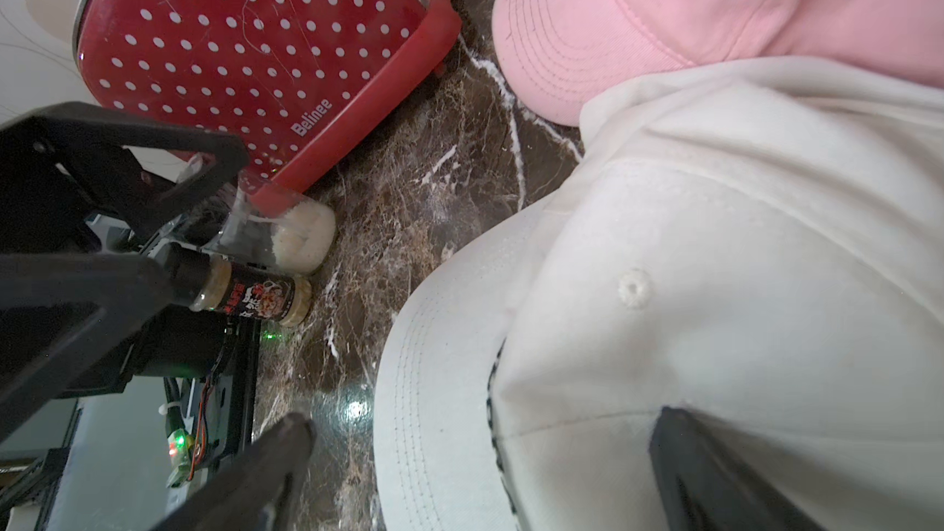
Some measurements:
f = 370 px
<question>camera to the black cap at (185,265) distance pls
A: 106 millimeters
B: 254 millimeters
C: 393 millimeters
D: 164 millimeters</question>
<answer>B</answer>
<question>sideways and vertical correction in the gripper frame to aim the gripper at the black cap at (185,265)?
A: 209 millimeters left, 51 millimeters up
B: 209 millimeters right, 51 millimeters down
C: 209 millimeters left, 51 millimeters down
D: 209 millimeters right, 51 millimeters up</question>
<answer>C</answer>
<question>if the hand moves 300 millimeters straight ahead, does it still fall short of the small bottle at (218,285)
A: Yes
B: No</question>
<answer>B</answer>
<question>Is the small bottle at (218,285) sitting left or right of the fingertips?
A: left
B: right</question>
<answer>A</answer>
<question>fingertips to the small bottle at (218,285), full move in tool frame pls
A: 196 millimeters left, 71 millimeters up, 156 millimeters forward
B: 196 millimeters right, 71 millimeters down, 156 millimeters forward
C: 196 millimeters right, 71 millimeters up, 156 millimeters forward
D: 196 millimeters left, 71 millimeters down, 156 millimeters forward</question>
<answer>D</answer>
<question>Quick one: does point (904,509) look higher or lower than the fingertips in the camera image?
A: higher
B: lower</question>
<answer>B</answer>
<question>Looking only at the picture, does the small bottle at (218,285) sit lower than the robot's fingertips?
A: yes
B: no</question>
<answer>B</answer>
